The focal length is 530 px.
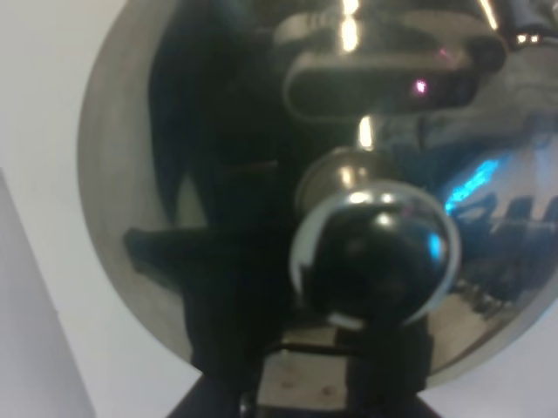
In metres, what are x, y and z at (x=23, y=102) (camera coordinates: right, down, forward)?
(-0.143, -0.060, 0.292)

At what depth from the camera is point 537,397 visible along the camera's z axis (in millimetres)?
217

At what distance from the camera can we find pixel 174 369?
1.055 ft

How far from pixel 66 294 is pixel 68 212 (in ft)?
0.197

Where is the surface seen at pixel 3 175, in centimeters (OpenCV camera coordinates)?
(-16.9, -2.2, 32.2)

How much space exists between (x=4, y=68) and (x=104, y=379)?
20.2cm

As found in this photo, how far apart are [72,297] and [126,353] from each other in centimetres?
4.9

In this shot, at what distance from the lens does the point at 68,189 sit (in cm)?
30.3

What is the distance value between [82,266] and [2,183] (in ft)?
0.226

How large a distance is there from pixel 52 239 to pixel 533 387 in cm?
27.1

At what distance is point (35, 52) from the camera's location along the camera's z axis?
274mm

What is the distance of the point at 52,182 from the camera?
0.307 meters

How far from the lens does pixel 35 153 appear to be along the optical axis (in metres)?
0.304

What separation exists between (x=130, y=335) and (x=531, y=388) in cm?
22.4

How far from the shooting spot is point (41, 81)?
0.280 meters

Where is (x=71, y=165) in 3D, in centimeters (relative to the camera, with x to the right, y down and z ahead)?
(-11.8, -2.6, 29.5)

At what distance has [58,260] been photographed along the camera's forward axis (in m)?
0.330

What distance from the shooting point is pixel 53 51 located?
10.53 inches

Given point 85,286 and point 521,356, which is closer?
point 521,356

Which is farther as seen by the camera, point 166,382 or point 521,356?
point 166,382
